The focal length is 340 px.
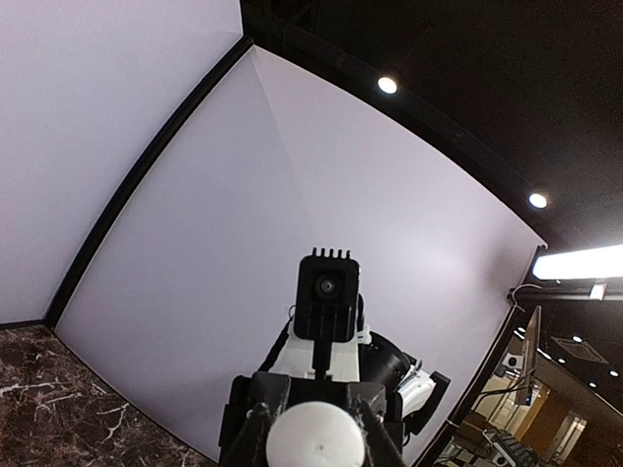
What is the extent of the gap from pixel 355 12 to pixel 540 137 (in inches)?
72.34

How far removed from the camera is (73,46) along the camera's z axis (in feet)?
1.27

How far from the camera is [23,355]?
480mm

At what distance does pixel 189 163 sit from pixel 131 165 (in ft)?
0.50

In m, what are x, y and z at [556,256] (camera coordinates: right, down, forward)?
(0.520, 0.048, 0.588)

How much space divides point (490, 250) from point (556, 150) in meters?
2.29

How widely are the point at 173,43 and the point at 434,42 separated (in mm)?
2274

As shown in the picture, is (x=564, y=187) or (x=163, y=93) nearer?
(x=163, y=93)

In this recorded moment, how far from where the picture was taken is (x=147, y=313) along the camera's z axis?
0.74 m

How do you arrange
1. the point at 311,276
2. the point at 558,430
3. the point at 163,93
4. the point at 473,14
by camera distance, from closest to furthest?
the point at 311,276 → the point at 163,93 → the point at 473,14 → the point at 558,430

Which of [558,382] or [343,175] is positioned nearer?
[343,175]

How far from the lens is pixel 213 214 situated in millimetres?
781

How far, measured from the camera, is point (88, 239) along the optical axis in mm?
730

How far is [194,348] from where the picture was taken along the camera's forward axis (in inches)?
28.70

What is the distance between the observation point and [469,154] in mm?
2798

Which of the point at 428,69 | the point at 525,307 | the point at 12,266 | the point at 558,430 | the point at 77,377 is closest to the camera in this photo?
the point at 12,266

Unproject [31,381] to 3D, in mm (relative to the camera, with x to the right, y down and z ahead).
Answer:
(-526, 279, 439)

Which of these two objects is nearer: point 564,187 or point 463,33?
point 463,33

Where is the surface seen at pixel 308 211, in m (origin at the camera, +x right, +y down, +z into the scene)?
(-0.008, -0.052, 0.792)

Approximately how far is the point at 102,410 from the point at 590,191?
3.50 m

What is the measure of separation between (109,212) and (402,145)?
0.76 meters

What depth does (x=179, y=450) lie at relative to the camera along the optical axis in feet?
1.92

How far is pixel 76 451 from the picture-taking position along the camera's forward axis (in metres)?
0.38
